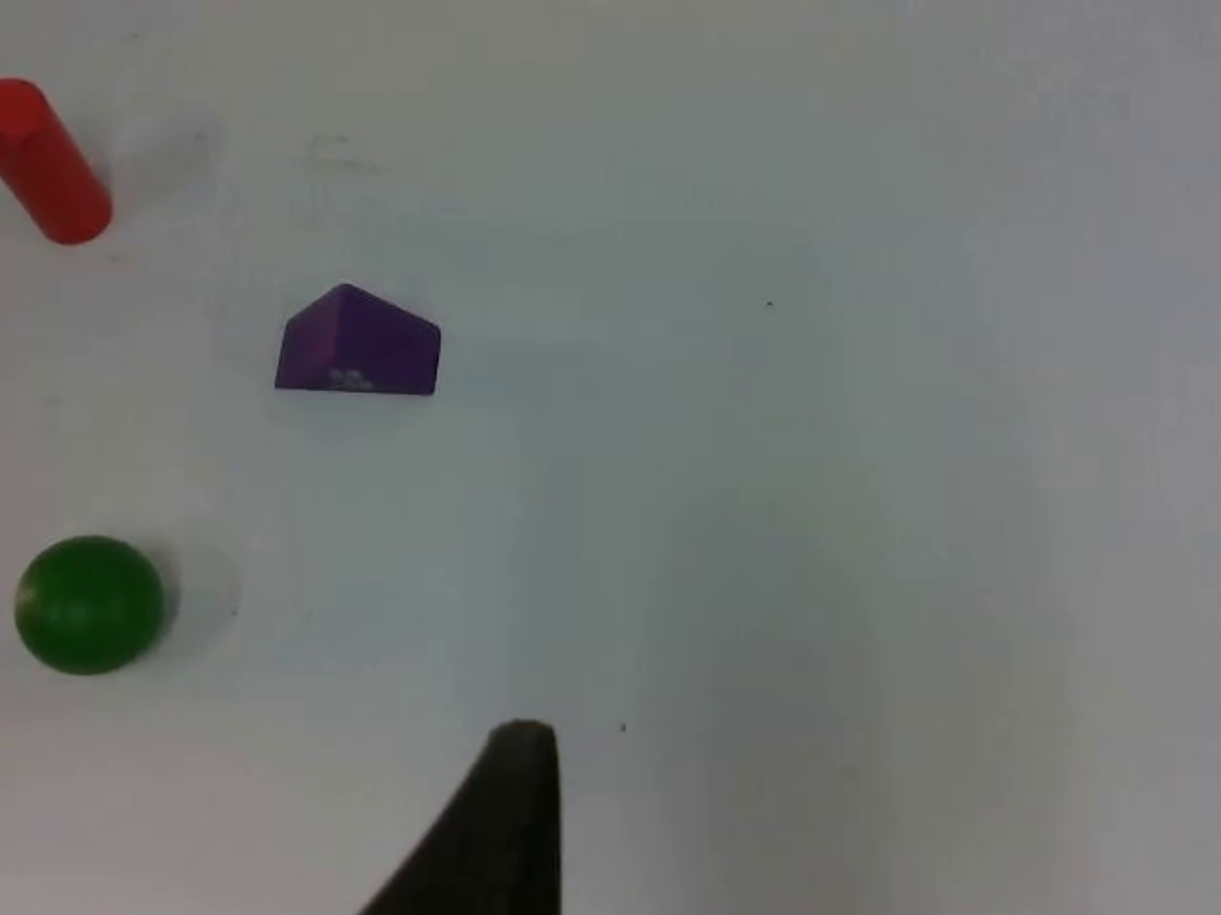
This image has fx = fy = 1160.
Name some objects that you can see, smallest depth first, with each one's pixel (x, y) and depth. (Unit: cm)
1. green ball: [86, 605]; 36.3 cm
2. purple block: [350, 338]; 40.5 cm
3. red cylinder: [41, 162]; 41.8 cm

